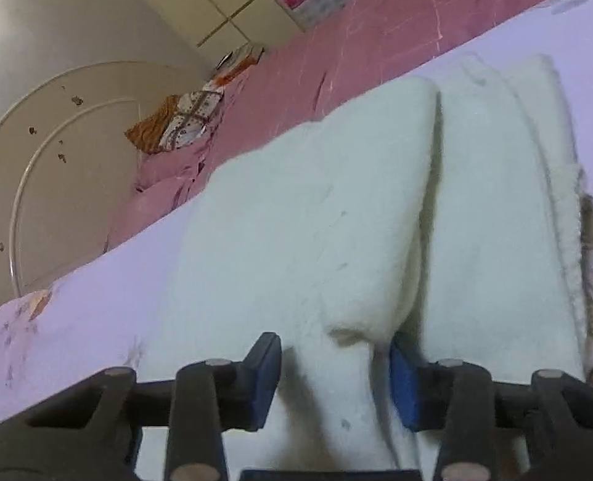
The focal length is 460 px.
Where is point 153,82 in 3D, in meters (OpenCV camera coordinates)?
(-0.684, -0.736, 2.015)

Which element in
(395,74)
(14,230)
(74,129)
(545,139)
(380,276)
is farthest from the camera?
(74,129)

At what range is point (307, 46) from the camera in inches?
62.63

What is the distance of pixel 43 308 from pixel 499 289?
65.0cm

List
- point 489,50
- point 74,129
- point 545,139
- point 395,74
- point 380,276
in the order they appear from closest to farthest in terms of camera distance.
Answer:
point 380,276 → point 545,139 → point 489,50 → point 395,74 → point 74,129

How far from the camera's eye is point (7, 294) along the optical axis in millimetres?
1212

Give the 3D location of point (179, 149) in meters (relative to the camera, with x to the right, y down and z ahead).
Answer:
(-0.455, -0.346, 1.718)

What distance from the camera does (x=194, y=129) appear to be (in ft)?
5.781

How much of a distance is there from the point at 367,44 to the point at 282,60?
693 millimetres

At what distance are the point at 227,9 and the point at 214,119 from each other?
0.842 meters

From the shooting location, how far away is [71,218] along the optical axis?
1.483 meters

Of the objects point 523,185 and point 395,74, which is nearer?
point 523,185

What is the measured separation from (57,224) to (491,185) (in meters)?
1.560

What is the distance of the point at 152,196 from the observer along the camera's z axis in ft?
5.127

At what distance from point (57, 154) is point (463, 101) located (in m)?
1.651

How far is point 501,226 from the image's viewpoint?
0.466 feet

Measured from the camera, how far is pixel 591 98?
0.169m

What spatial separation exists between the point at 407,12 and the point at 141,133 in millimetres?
1208

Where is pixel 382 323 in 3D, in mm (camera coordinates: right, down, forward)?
(26, 25, 136)

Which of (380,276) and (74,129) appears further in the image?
(74,129)

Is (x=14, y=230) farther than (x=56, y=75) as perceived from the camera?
No

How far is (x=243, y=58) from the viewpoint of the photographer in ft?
7.334

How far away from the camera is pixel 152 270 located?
402 millimetres
